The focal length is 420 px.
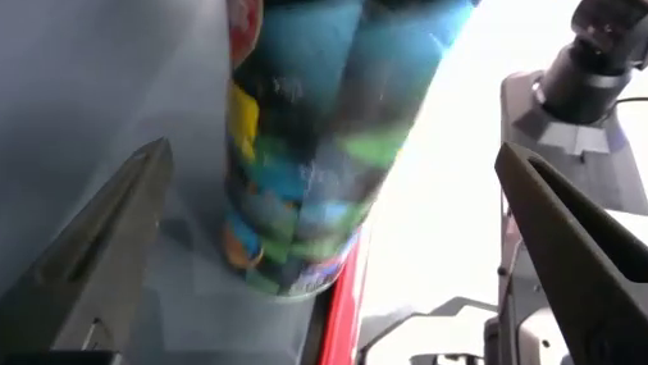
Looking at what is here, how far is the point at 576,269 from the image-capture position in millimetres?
93

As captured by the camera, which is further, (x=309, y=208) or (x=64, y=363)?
(x=309, y=208)

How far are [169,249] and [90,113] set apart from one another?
105 mm

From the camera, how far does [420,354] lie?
93.6 centimetres

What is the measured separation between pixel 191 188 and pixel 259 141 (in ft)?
0.408

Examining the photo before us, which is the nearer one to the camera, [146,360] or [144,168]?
[144,168]

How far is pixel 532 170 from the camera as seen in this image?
0.113 metres

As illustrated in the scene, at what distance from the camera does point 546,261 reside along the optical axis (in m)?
0.105

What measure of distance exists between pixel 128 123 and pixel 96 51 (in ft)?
0.230

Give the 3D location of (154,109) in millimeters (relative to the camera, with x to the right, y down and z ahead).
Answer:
(-105, -45, 255)

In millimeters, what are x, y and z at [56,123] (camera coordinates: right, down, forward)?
(-158, -35, 240)

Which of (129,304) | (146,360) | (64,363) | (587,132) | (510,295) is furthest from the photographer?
(587,132)

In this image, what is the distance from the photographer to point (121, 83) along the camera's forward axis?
26.2 centimetres

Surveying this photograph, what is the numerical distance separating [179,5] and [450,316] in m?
0.911

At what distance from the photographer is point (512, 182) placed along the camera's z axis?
4.77 inches

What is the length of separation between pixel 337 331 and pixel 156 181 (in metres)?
0.127

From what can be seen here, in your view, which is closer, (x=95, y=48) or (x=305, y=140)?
(x=305, y=140)

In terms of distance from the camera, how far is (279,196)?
0.133 meters

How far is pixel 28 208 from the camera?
21.1 cm

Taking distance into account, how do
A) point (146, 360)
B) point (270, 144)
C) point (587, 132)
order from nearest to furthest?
1. point (270, 144)
2. point (146, 360)
3. point (587, 132)

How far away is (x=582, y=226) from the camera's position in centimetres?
10.0

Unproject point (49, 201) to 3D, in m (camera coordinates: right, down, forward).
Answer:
(-0.144, 0.010, 0.214)

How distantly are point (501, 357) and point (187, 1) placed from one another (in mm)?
434
